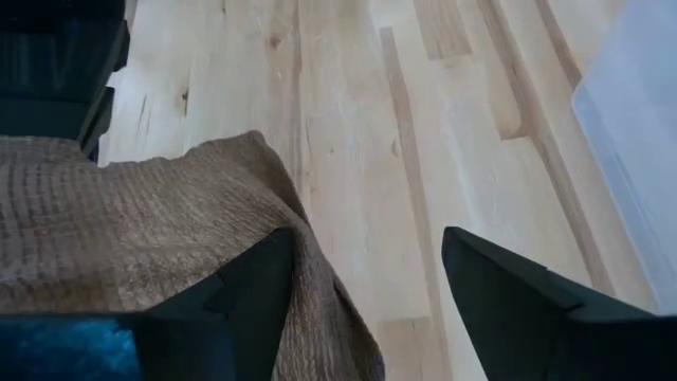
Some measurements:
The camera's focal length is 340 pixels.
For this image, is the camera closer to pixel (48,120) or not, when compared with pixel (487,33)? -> Yep
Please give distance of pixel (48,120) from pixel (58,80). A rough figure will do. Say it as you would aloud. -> Fifteen millimetres
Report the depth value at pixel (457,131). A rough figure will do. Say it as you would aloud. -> Three hundred fifteen millimetres
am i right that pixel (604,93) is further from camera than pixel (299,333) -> Yep
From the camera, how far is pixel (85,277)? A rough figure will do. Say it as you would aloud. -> One hundred three millimetres
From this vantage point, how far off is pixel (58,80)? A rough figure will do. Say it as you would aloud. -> One hundred eleven millimetres
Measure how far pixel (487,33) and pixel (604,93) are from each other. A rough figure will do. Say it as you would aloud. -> One hundred twenty-nine millimetres
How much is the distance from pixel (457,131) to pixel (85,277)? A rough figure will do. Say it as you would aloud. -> Two hundred ninety-four millimetres
